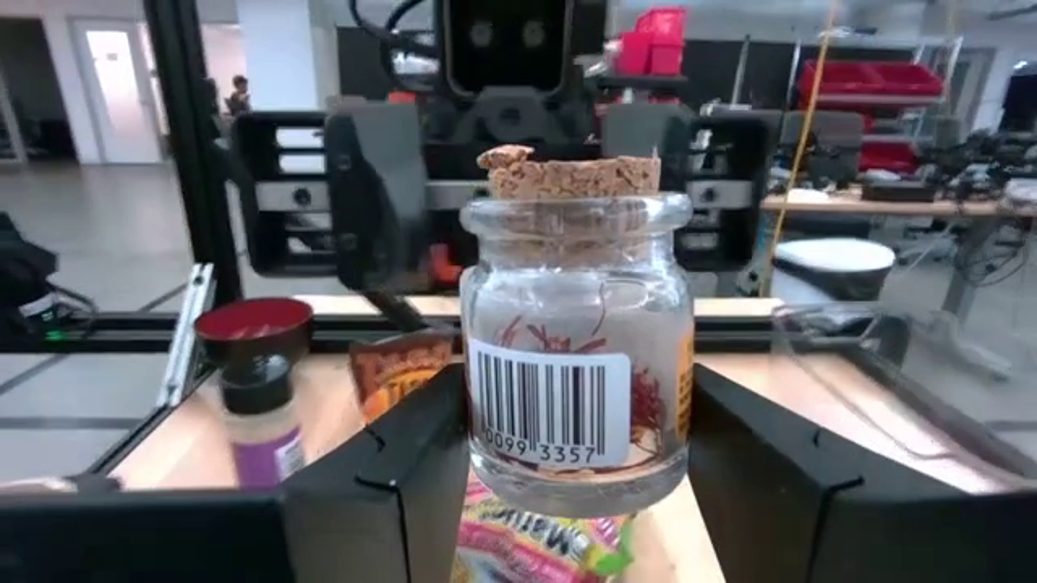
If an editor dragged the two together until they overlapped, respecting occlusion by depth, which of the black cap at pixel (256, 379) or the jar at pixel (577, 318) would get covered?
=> the black cap
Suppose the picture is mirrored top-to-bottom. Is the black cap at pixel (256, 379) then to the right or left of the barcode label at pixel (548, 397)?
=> left
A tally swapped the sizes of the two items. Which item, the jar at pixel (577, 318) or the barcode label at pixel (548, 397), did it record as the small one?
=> the jar
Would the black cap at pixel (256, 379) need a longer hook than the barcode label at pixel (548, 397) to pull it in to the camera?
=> yes
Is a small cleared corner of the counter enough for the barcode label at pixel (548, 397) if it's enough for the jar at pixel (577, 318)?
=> yes
